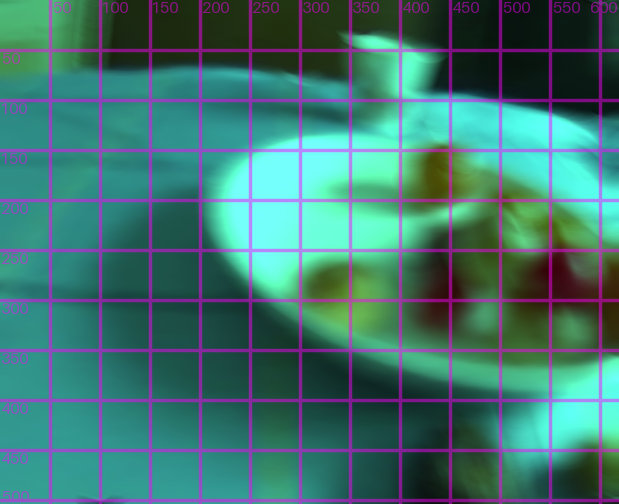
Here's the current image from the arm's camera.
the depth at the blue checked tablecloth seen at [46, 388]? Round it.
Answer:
That's 9in.
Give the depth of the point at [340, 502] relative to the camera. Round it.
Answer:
8in or so.
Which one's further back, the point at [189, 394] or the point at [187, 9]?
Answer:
It would be the point at [187, 9].
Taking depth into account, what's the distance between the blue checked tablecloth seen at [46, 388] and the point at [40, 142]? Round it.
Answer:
I get 12in.
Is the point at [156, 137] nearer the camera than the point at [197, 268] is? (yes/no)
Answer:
no
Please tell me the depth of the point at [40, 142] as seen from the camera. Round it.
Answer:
Roughly 17in.
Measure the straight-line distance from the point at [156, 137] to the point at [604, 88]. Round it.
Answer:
Close to 49in.
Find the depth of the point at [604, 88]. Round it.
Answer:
Estimated at 50in.
